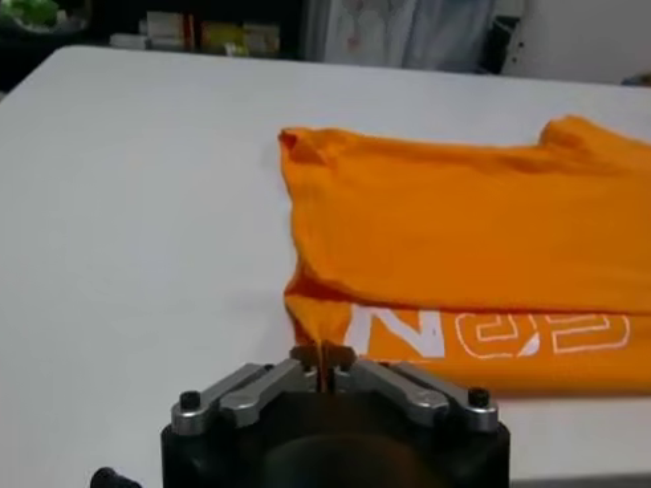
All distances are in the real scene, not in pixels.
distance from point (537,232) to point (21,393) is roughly 38.6 cm
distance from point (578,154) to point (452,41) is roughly 172.9 cm
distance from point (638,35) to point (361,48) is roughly 140.3 cm
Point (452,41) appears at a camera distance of 199.7 cm.
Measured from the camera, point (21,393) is 21.0 cm away.
